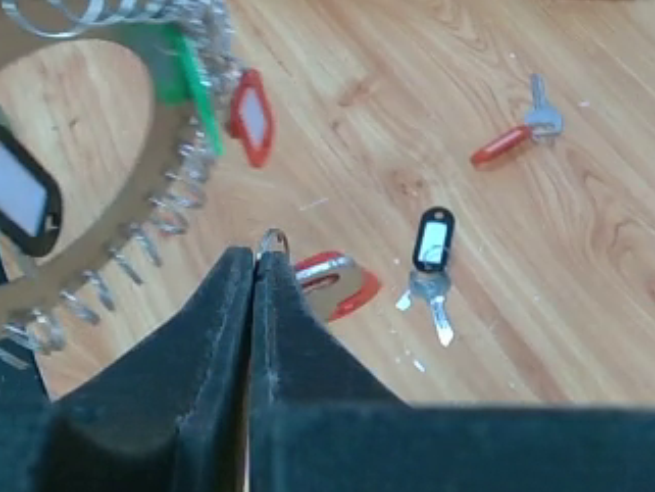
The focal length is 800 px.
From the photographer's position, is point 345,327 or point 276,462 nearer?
point 276,462

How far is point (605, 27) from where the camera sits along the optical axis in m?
0.580

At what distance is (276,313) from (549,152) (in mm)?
464

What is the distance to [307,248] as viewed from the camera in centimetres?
53.4

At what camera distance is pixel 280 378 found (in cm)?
8.7

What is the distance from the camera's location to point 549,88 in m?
0.563

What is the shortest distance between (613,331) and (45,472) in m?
0.486

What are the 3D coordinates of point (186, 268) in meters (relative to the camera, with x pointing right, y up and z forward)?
(-0.096, -0.015, 0.540)

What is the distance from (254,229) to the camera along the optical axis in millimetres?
546

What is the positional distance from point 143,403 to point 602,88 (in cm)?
53.7

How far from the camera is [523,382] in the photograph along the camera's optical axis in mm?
476

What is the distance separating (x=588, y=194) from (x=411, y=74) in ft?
0.511

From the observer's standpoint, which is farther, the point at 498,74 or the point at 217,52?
the point at 498,74

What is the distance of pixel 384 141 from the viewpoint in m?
0.563

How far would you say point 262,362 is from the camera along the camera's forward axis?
0.093m

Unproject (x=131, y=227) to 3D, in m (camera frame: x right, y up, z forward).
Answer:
(-0.056, 0.005, 0.225)

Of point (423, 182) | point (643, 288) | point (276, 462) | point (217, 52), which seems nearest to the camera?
point (276, 462)

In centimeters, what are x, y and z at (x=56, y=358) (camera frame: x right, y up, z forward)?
(-17.8, -7.3, 52.2)

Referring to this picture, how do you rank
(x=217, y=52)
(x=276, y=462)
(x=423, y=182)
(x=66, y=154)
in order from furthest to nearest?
1. (x=66, y=154)
2. (x=423, y=182)
3. (x=217, y=52)
4. (x=276, y=462)

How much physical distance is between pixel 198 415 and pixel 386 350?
1.396 ft

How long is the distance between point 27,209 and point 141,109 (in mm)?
436

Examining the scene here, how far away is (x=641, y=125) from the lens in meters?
0.541

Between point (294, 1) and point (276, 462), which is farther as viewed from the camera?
point (294, 1)
